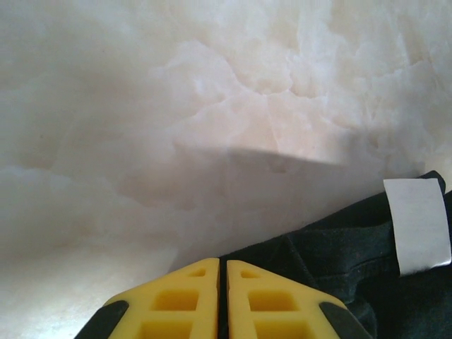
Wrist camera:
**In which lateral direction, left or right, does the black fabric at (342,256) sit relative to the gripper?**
The side of the gripper that the black fabric at (342,256) is on is the right.

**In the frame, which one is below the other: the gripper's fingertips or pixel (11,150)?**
In the frame, the gripper's fingertips are below pixel (11,150).

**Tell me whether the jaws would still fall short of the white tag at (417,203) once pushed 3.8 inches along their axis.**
No

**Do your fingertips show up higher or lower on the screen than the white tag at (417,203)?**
In the image, the fingertips appear lower than the white tag at (417,203).

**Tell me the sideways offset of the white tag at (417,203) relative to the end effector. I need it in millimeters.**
Measured left/right from the fingertips, the white tag at (417,203) sits 99 millimeters right.

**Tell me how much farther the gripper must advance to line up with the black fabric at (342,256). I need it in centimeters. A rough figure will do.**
For the fingertips to be even with the black fabric at (342,256), the arm must advance 2 centimeters.

